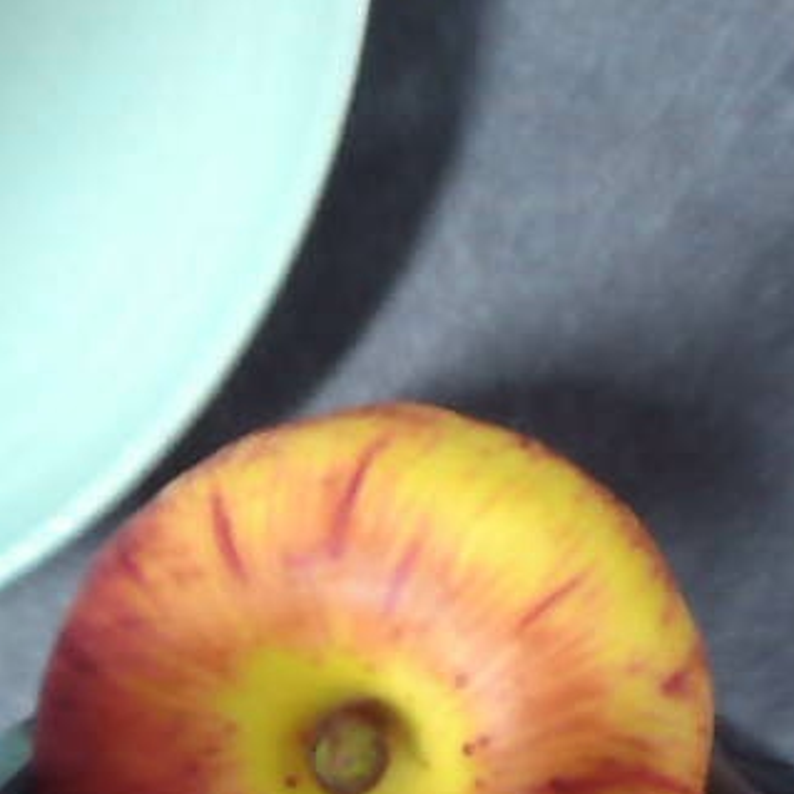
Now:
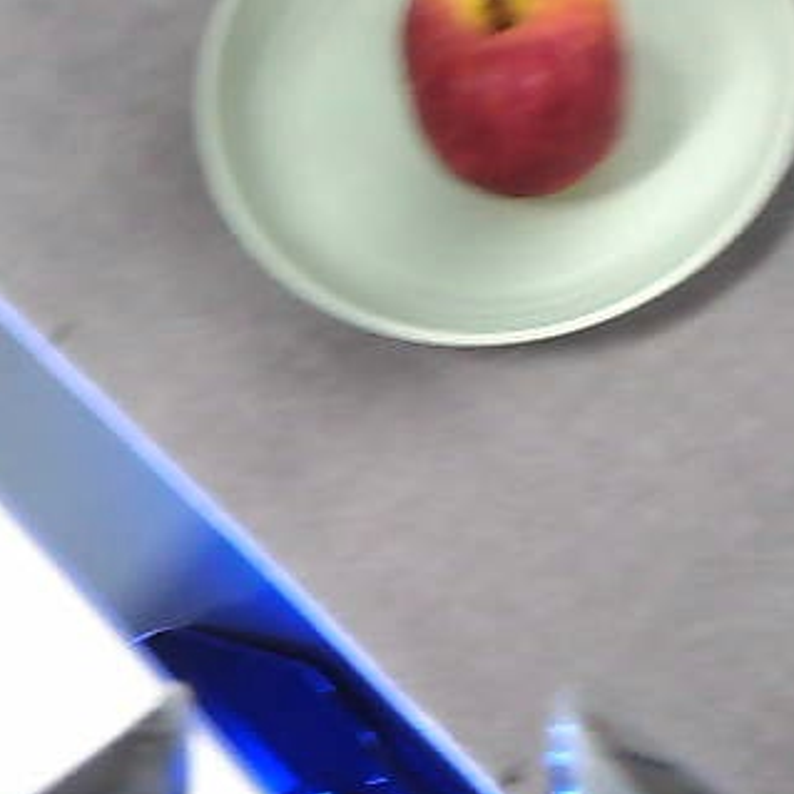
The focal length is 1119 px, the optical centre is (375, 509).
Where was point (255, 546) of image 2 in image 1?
out of view
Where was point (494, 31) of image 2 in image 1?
out of view
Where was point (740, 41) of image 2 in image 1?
out of view
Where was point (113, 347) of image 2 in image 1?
out of view
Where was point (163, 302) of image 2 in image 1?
out of view
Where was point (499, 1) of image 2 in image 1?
out of view
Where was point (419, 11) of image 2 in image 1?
out of view
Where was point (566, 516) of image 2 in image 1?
out of view
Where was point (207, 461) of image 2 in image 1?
out of view
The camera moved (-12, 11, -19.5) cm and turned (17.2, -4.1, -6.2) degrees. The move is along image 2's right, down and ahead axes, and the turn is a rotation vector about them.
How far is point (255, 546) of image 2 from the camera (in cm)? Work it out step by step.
Match in image 1: out of view, so can't triangulate
Depth: about 36.5 cm
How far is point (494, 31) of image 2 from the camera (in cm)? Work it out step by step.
Match in image 1: out of view, so can't triangulate
Depth: about 31.9 cm
